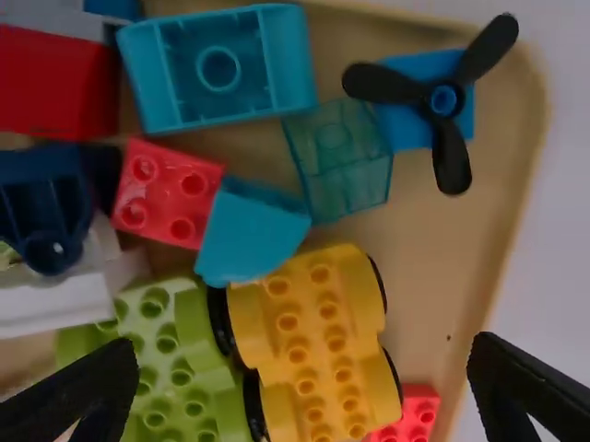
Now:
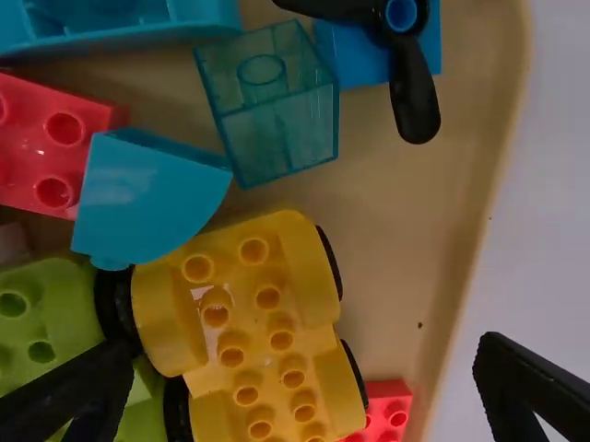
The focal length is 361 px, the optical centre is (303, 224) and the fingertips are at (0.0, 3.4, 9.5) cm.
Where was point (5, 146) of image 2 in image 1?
[152, 197]
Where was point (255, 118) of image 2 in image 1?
[330, 176]
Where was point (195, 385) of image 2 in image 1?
[266, 377]
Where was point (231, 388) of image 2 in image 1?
[294, 380]
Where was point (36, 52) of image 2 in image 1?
[179, 131]
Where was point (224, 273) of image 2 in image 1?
[296, 291]
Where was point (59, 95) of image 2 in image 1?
[192, 160]
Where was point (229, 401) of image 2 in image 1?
[291, 390]
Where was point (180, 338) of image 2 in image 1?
[261, 340]
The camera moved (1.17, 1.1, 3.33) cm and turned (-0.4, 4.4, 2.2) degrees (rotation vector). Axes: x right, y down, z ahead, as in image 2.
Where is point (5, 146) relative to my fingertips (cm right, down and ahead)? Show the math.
In image 1: (152, 197)
Lens distortion: small
With the camera's turn undone = (152, 197) rotated by (0.4, -4.4, -2.2) degrees = (117, 200)
Shift in x = 117 − 5 = 112 px
Pixels from centre = 117 − 303 = -186 px
Depth = (focal length × move right − pixels from centre × move ahead) ÷ shift = (361 × 1.17 − (-186) × 3.33) ÷ 112 = (422.37 − (-619.38)) ÷ 112 = 1041.75 ÷ 112 = 9.3 cm
Right of the camera = (x − centre x) × depth ÷ focal length = (5 − 303) × 9.3 ÷ 361 = -7.7 cm
Down from the camera = (y − centre y) × depth ÷ focal length = (146 − 224) × 9.3 ÷ 361 = -2.0 cm
Offset = (right, down, depth) − fingertips = (-7.7, -2.0, 9.3) − (0.0, 3.4, 9.5) = (-7.7, -5.4, -0.2) cm
Would closing now pinch that exact spot? no
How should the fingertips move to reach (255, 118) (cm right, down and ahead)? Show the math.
In image 1: (330, 176)
Lens distortion: small
With the camera's turn undone = (330, 176) rotated by (0.4, -4.4, -2.2) degrees = (300, 173)
Shift in y = 173 − 118 = 55 px
Pixels from centre = 173 − 224 = -51 px
Depth = (focal length × move down − pixels from centre × move ahead) ÷ shift = (361 × 1.1 − (-51) × 3.33) ÷ 55 = (397.1 − (-169.83)) ÷ 55 = 566.93 ÷ 55 = 10.3 cm
Right of the camera = (x − centre x) × depth ÷ focal length = (255 − 303) × 10.3 ÷ 361 = -1.4 cm
Down from the camera = (y − centre y) × depth ÷ focal length = (118 − 224) × 10.3 ÷ 361 = -3.0 cm
Offset = (right, down, depth) − fingertips = (-1.4, -3.0, 10.3) − (0.0, 3.4, 9.5) = (-1.4, -6.4, 0.8) cm
Would closing now pinch that exact spot? no
